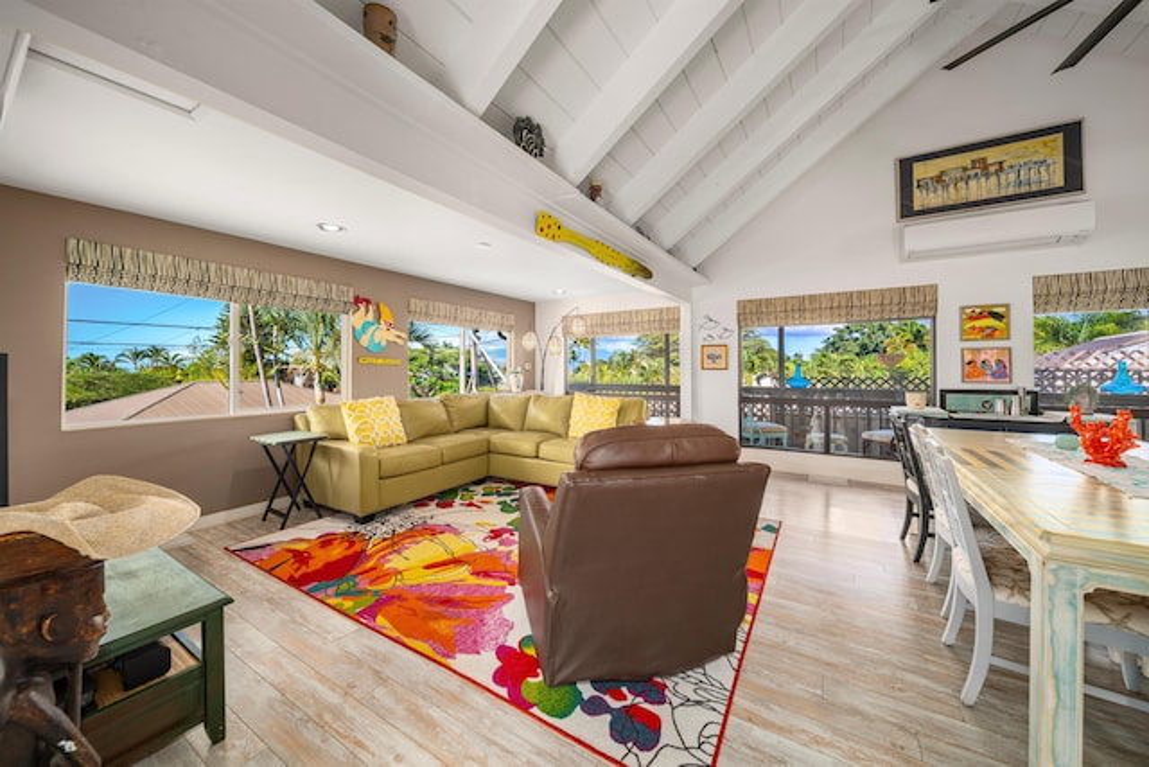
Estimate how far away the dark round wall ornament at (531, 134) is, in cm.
262.5
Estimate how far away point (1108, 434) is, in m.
1.861
